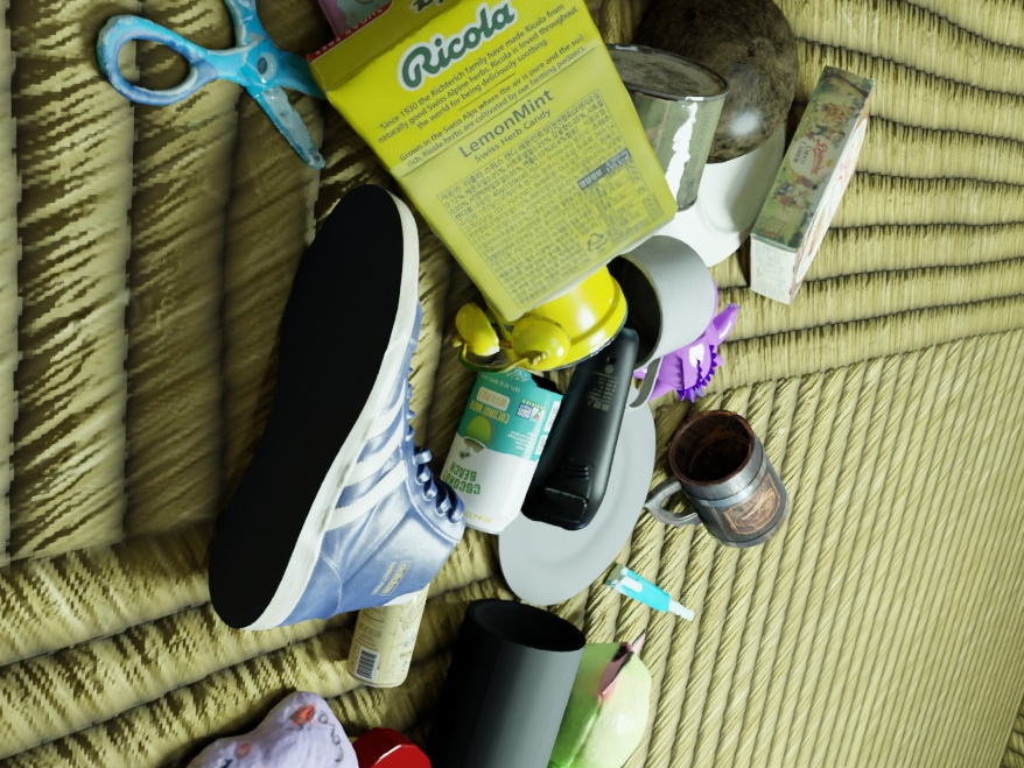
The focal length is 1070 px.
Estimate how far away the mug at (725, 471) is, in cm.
91.3
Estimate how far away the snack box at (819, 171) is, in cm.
84.7
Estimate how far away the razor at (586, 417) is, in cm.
70.6
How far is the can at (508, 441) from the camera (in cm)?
67.5
